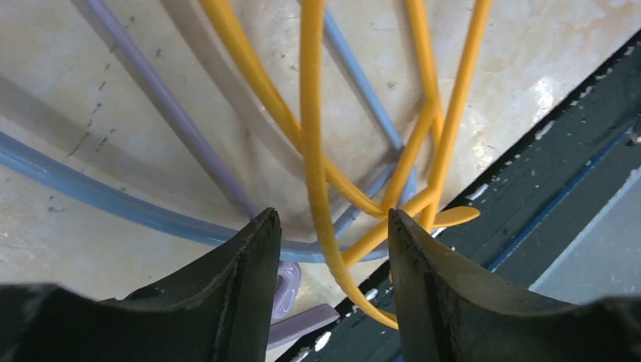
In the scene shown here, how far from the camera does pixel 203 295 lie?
71 millimetres

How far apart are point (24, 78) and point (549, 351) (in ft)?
0.464

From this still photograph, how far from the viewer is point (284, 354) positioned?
0.206 m

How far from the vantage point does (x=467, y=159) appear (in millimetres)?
221

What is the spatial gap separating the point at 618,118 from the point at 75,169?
0.343 meters

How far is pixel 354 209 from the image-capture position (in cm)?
18.4

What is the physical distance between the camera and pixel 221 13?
4.85 inches

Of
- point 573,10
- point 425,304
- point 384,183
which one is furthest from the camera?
point 573,10

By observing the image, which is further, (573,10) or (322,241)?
(573,10)

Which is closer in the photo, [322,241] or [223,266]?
[223,266]

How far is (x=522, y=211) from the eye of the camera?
264 mm

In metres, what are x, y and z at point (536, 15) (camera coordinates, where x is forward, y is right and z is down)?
(0.209, 0.119, -0.092)

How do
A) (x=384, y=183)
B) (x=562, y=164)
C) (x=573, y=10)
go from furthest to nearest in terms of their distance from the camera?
(x=562, y=164) > (x=573, y=10) > (x=384, y=183)

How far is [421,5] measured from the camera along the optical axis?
0.165 m

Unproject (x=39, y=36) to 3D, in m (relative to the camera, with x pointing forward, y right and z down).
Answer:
(0.113, -0.081, -0.041)

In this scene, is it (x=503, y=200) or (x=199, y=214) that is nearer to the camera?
(x=199, y=214)

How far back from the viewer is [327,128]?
0.558 ft

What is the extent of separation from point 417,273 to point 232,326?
1.74 inches

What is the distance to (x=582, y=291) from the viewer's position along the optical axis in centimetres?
34.9

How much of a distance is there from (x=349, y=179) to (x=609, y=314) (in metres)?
0.152

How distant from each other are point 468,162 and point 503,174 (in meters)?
0.034

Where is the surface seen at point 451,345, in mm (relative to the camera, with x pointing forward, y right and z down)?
(70, 23, 29)

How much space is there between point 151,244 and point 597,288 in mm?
400
